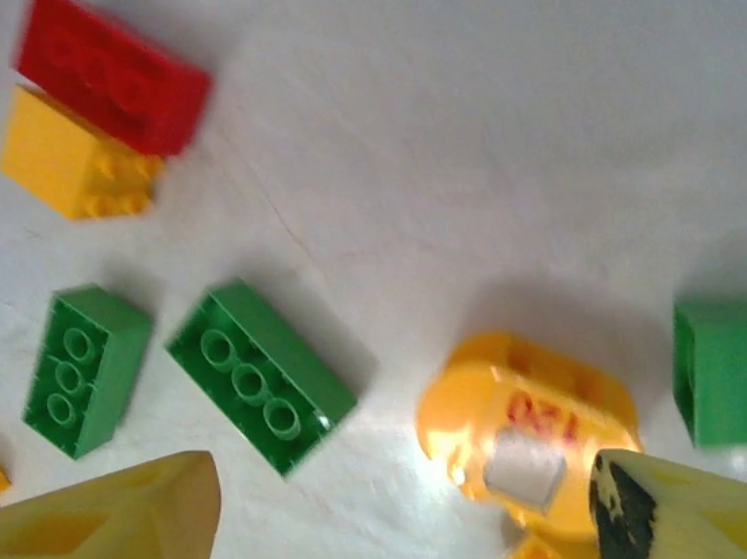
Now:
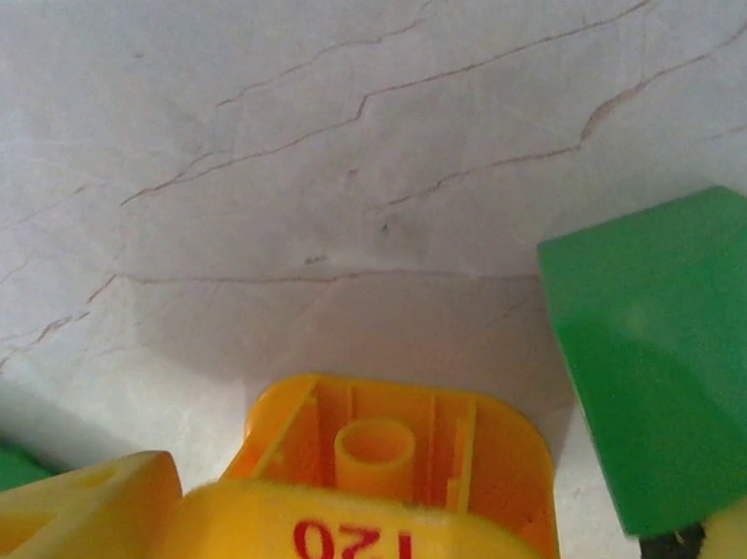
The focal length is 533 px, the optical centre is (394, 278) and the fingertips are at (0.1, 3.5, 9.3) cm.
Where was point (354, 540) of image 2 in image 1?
[545, 411]
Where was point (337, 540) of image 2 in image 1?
[535, 408]
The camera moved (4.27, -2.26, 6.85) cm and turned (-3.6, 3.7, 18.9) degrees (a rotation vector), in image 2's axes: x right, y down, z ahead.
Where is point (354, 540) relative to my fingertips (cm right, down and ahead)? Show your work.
Same point in image 1: (545, 411)
Lens distortion: small
Without the rotation = (545, 411) rotated by (3.6, -3.7, -18.9) degrees = (536, 326)
Parallax in y = 326 − 540 = -214 px
Pixels from centre = 326 − 278 = 48 px
Depth = (focal length × move down − pixels from centre × move ahead) / parallax = (533 × (-2.26) − 48 × 6.85) / (-214) = (-1204.58 − 328.8) / (-214) = -1533.38 / (-214) = 7.2 cm
Right of the camera = (x − centre x) × depth / focal length = (354 − 394) × 7.2 / 533 = -0.5 cm
Down from the camera = (y − centre y) × depth / focal length = (540 − 278) × 7.2 / 533 = 3.5 cm
From the fingertips = (right, down, depth) − fingertips = (-0.5, 3.5, 7.2) − (0.1, 3.5, 9.3) = (-0.6, 0.0, -2.1) cm
Between the fingers? yes
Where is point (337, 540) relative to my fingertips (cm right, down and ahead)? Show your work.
Same point in image 1: (535, 408)
Lens distortion: small
Without the rotation = (535, 408) rotated by (3.6, -3.7, -18.9) degrees = (526, 326)
Parallax in y = 326 − 540 = -214 px
Pixels from centre = 326 − 278 = 48 px
Depth = (focal length × move down − pixels from centre × move ahead) / parallax = (533 × (-2.26) − 48 × 6.85) / (-214) = (-1204.58 − 328.8) / (-214) = -1533.38 / (-214) = 7.2 cm
Right of the camera = (x − centre x) × depth / focal length = (337 − 394) × 7.2 / 533 = -0.8 cm
Down from the camera = (y − centre y) × depth / focal length = (540 − 278) × 7.2 / 533 = 3.5 cm
From the fingertips = (right, down, depth) − fingertips = (-0.8, 3.5, 7.2) − (0.1, 3.5, 9.3) = (-0.9, 0.0, -2.1) cm
Between the fingers? yes
